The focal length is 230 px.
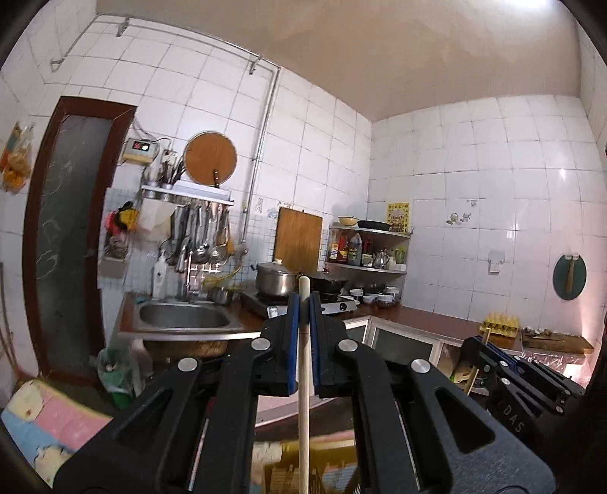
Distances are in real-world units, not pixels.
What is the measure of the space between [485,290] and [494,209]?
64.5cm

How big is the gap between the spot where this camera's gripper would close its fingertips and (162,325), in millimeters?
992

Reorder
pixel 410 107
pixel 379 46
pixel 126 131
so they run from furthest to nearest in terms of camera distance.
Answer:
pixel 410 107 > pixel 379 46 > pixel 126 131

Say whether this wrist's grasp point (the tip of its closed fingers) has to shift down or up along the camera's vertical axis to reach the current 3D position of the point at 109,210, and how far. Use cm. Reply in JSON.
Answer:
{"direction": "up", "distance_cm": 21.7}

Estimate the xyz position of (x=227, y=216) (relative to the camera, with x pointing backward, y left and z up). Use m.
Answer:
(-1.462, 0.493, 0.166)

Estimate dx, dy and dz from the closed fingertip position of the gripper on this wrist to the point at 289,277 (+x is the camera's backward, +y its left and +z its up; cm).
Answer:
(-121.0, 7.9, -17.0)

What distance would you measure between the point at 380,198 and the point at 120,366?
2593 mm

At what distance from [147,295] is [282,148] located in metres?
1.432

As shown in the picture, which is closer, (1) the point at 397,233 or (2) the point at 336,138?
(1) the point at 397,233

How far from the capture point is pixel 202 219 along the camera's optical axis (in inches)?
52.50

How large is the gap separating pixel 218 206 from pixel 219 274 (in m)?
0.437

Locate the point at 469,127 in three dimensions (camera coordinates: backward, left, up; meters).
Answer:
(-1.551, -1.521, 1.045)

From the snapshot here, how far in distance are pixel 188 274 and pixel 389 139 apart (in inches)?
91.29

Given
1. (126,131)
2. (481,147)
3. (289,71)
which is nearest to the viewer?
(126,131)

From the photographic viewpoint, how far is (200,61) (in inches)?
48.15

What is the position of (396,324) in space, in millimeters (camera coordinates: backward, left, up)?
(-1408, -617, -547)

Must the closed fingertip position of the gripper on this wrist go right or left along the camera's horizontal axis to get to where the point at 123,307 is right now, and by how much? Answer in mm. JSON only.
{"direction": "left", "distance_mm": 881}

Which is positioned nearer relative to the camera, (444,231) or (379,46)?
(379,46)

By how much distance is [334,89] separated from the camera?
194.1 centimetres

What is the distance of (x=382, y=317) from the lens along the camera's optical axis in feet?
5.029

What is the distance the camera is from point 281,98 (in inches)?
66.70

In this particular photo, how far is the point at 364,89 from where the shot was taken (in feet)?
6.108

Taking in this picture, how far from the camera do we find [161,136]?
1164mm

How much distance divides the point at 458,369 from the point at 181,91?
2.616m

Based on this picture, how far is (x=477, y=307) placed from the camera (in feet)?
4.694

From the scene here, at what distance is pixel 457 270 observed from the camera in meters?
1.620
